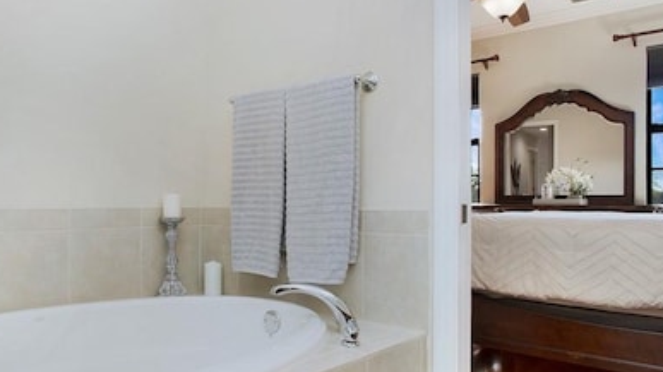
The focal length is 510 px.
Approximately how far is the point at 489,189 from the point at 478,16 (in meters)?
1.62

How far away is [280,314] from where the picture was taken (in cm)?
161

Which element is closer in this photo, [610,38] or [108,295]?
[108,295]

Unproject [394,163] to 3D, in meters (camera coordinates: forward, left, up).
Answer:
(1.63, -0.19, 0.07)

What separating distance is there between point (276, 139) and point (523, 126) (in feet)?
12.6

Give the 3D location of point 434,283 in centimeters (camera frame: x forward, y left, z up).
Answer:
(153, -29, -29)

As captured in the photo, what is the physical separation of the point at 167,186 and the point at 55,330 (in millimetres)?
733

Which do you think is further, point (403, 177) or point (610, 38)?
point (610, 38)

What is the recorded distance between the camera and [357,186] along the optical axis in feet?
5.41

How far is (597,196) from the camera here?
479 cm

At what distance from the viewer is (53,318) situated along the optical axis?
1414 millimetres

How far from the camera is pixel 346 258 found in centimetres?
163

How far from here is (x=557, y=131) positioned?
4960 mm

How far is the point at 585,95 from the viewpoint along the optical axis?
4888 mm

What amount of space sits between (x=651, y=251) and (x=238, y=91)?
1.77m

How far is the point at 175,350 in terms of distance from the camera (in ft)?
5.46

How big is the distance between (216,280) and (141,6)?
112 cm

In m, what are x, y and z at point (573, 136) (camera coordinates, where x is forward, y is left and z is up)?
(4.90, -2.07, 0.43)

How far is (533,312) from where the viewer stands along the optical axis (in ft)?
8.22

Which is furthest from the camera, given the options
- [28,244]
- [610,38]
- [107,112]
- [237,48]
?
[610,38]

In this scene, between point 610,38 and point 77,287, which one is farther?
point 610,38

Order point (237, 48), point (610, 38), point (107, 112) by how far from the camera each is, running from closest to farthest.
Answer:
1. point (107, 112)
2. point (237, 48)
3. point (610, 38)

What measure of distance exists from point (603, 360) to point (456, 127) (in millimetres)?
1456
